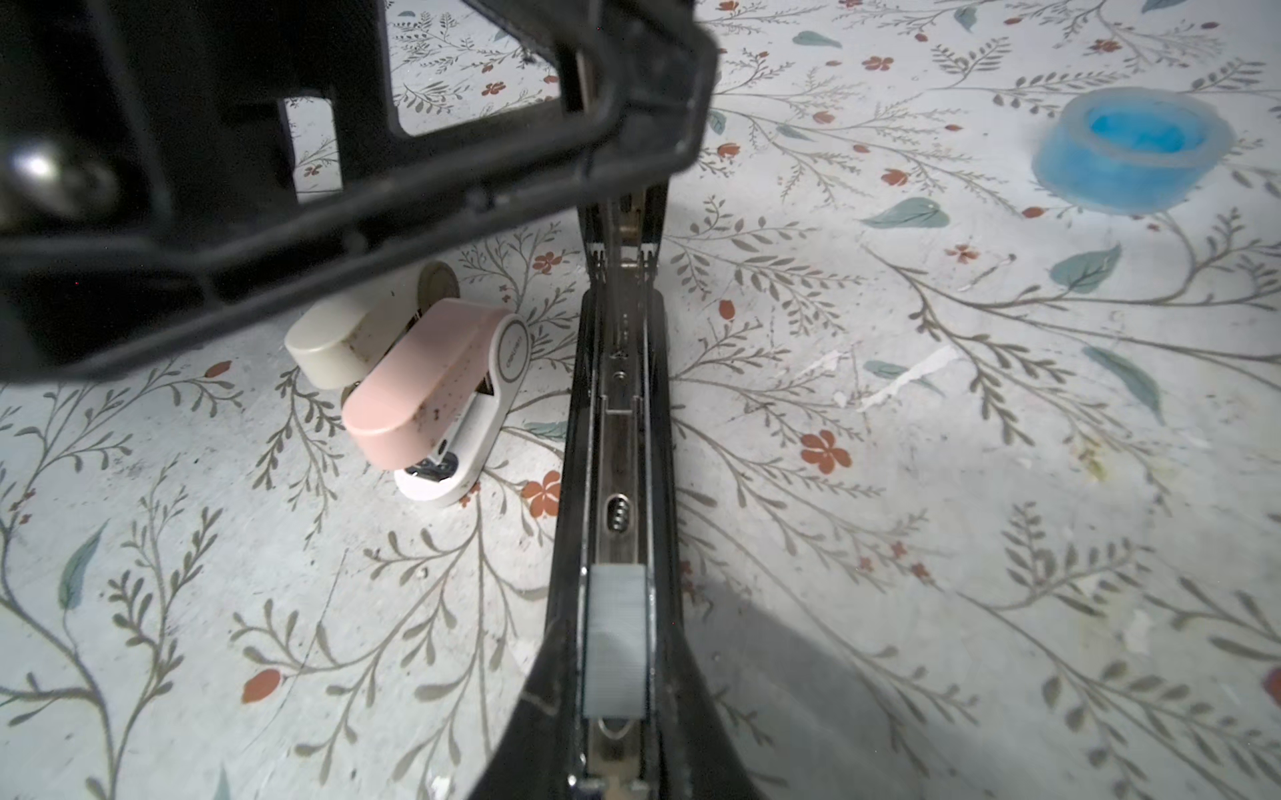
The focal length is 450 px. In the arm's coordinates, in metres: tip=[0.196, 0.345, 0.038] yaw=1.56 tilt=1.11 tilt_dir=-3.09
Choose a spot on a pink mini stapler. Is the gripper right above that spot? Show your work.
Pink mini stapler: pixel (444, 403)
Going straight down, the gripper lands at: (627, 664)
Gap right in the image ≈ -0.049 m
Gap up in the image ≈ 0.059 m
Image right, in the arm's axes = (cos(yaw), sin(yaw)) = (cos(1.56), sin(1.56)) = (0.011, 1.000)
Image up, in the arm's axes = (-sin(yaw), cos(yaw)) = (-1.000, 0.011)
Move = gap right × image right + gap up × image up = -0.049 × (0.011, 1.000) + 0.059 × (-1.000, 0.011) = (-0.060, -0.048) m
New position = tip + move = (0.196, 0.345) + (-0.060, -0.048) = (0.136, 0.297) m
Length of the move = √((-0.060)² + (-0.048)²) = 0.077 m
Lined up (within 0.02 m)? 0.077 ≥ 0.02, so no
